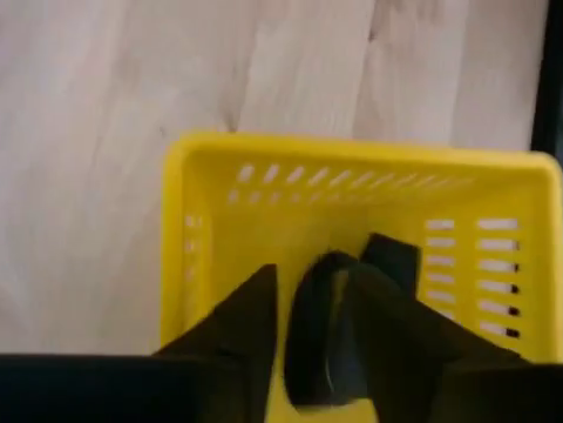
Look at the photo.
the black clip at (323, 323) distance to camera - 0.120 m.
the point at (262, 405) z-depth - 0.078 m.
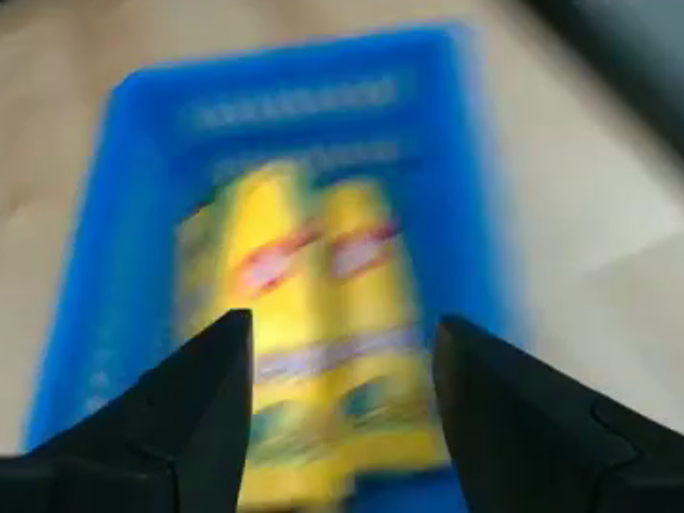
the blue basket at (95, 301) distance to camera - 0.179 m.
the point at (534, 506) z-depth - 0.075 m.
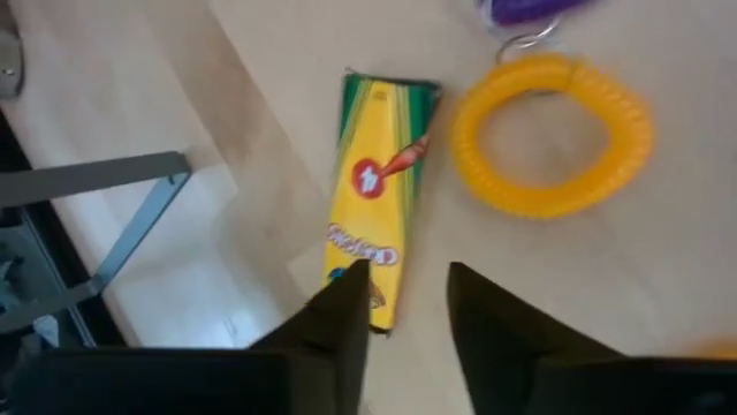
the point at (557, 165) distance to camera - 0.121 m.
the yellow packet at (371, 225) z-depth - 0.151 m.
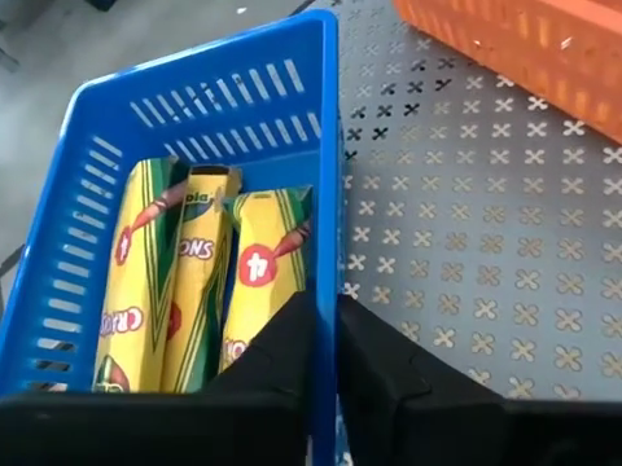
the grey perforated metal shelf at (482, 247) distance to camera - 0.245 m.
the point at (371, 356) z-depth - 0.072 m.
